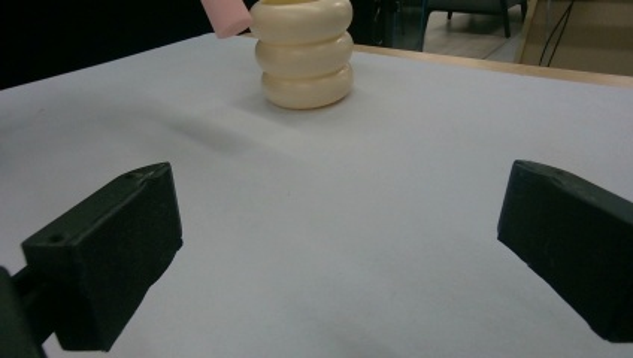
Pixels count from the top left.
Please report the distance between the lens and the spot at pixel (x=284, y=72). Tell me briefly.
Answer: Measured from the camera, the spot at pixel (x=284, y=72) is 0.314 metres away.
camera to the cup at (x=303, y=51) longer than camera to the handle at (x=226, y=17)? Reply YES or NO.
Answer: YES
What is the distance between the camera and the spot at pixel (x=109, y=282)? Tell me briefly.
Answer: Along the camera's viewing axis, the spot at pixel (x=109, y=282) is 0.063 metres out.
